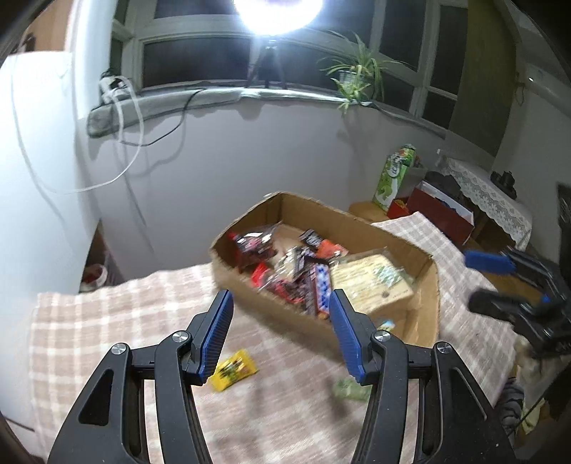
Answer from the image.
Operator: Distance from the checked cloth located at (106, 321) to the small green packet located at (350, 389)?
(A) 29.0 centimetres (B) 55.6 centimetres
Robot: (A)
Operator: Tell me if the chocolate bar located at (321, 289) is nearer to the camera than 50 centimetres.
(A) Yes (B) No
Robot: (A)
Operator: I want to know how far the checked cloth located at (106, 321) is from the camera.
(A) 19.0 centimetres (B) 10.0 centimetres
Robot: (A)
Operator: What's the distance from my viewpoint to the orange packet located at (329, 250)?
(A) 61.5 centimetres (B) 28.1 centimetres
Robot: (B)
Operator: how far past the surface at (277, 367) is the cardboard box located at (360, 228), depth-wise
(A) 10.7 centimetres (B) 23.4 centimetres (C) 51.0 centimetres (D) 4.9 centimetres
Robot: (A)
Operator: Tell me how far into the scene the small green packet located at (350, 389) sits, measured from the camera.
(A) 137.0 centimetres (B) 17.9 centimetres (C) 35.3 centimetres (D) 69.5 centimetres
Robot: (B)
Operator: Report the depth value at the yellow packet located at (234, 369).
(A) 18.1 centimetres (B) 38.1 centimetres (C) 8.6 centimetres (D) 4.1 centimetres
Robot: (A)
